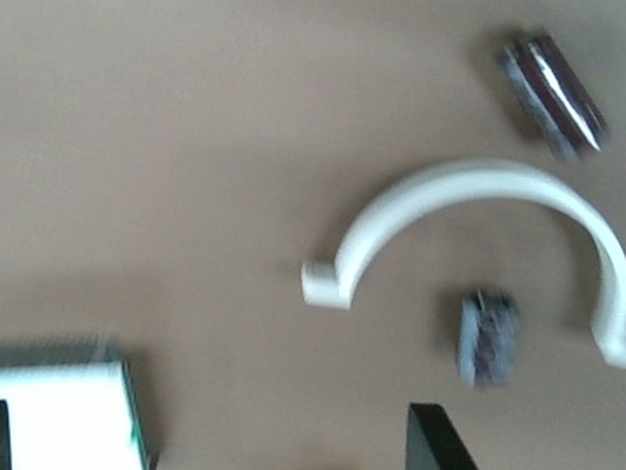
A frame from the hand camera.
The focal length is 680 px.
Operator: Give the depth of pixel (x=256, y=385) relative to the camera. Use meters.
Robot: 0.440m
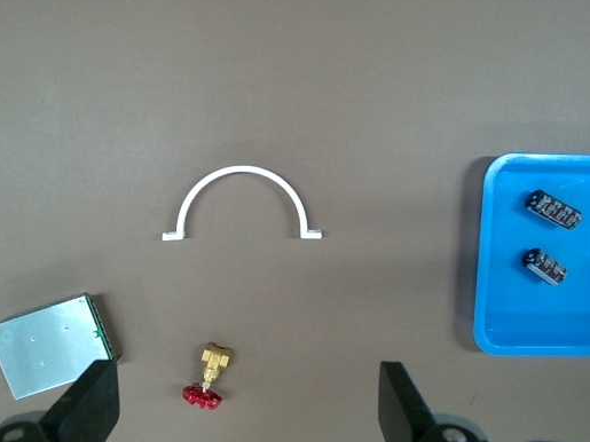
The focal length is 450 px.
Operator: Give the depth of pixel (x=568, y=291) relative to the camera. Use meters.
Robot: 0.619m
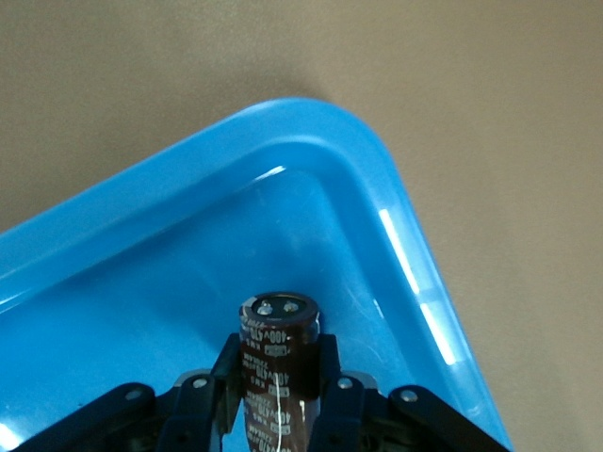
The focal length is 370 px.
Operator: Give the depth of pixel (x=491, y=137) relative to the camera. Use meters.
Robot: 0.151m
